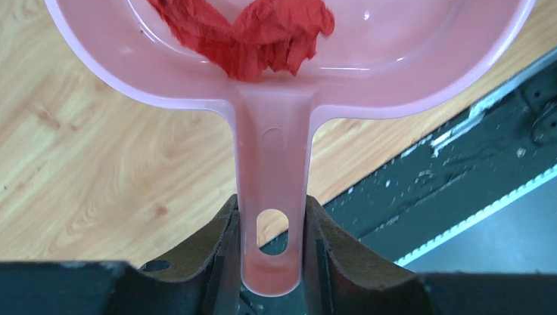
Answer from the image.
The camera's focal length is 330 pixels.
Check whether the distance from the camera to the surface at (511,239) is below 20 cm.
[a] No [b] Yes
[a] No

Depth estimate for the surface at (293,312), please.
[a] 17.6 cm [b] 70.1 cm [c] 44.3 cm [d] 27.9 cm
[c] 44.3 cm

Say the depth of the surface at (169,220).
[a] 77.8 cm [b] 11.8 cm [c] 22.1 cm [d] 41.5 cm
[d] 41.5 cm

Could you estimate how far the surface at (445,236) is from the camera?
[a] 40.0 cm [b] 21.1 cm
[a] 40.0 cm

